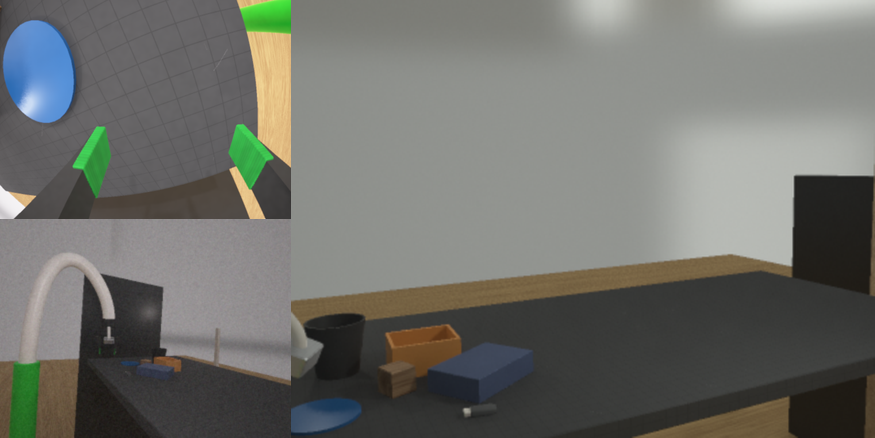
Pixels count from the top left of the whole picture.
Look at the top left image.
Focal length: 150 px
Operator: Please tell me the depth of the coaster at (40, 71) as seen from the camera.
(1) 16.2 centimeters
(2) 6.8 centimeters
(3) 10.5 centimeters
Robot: 3
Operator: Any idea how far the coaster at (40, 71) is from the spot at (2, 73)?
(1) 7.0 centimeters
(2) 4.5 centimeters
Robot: 1
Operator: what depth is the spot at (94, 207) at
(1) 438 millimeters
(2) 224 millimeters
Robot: 1
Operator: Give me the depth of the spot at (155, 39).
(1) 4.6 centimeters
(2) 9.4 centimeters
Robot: 2
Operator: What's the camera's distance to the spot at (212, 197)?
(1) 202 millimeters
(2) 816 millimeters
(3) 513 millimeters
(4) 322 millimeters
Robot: 4
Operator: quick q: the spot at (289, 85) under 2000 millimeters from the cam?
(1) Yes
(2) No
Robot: 1
